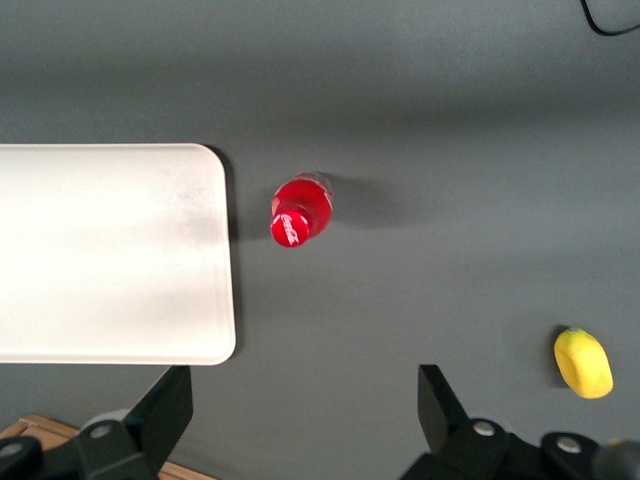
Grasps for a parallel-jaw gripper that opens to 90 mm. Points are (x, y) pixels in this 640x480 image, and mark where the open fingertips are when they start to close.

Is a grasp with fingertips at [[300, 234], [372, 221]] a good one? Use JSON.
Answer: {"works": false, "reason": "finger_hits_object"}

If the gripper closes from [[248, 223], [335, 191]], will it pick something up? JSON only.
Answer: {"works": true}

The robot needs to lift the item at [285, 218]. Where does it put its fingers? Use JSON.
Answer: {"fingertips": [[266, 193], [328, 225]]}

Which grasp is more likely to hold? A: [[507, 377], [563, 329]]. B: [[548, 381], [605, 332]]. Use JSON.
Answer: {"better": "B", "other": "misses"}

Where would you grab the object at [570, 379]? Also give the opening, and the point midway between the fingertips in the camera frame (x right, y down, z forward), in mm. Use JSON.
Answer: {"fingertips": [[547, 369], [606, 348]], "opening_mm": 73, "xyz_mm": [302, 142, 456]}

